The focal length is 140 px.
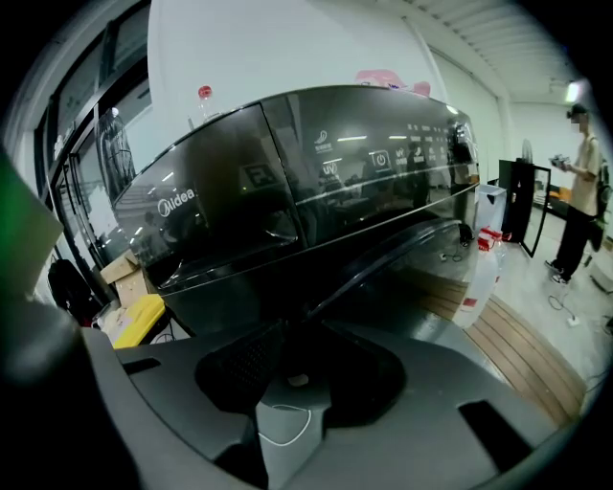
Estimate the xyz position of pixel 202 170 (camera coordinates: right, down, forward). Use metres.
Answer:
(-0.082, -0.062, 0.094)

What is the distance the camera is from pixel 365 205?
12.8cm

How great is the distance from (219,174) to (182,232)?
0.211 ft

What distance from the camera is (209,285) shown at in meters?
0.14

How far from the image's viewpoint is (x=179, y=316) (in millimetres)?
154

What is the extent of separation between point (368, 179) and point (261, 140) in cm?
9.6

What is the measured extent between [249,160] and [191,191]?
0.185 feet

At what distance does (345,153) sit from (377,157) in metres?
0.03

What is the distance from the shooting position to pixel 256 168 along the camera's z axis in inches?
4.00

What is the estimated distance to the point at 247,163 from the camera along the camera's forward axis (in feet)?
0.32

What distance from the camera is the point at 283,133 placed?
0.09 metres

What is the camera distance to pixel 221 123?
0.08 meters

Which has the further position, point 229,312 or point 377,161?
point 229,312

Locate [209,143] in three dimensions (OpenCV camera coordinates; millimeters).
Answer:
(-74, -83, 86)

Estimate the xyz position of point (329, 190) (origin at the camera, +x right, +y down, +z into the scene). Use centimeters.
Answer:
(2.2, -4.9, 11.8)

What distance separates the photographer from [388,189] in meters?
0.12

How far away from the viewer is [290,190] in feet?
0.37

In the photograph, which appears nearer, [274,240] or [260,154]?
[260,154]

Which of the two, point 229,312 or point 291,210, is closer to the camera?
point 291,210

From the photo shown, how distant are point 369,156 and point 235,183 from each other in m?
0.12

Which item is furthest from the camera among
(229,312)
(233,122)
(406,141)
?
(229,312)

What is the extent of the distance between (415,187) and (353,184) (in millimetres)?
79

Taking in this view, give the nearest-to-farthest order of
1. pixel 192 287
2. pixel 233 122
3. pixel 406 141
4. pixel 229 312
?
pixel 233 122, pixel 406 141, pixel 192 287, pixel 229 312
